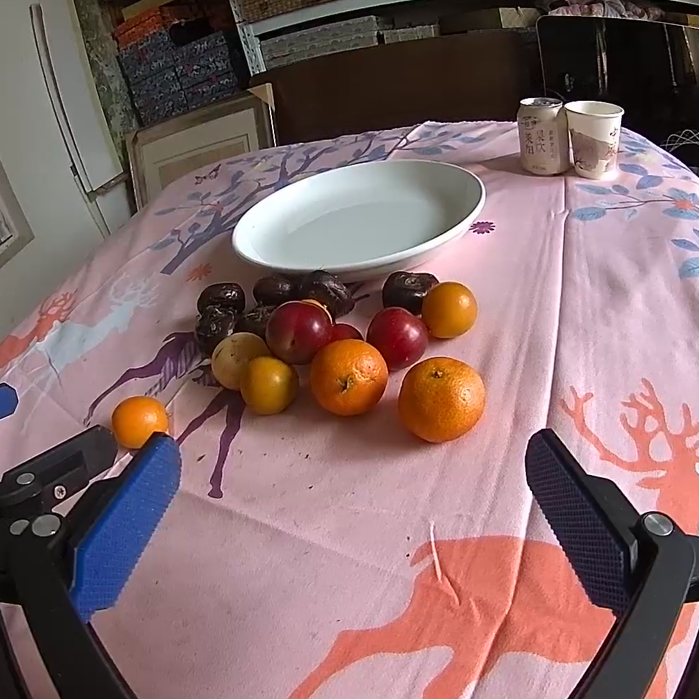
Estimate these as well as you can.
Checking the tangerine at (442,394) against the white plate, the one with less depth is the tangerine.
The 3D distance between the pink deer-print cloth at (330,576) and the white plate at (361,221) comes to 35.1 cm.
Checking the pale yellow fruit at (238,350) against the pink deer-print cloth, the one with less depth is the pink deer-print cloth.
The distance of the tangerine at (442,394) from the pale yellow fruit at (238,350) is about 14.4 cm.
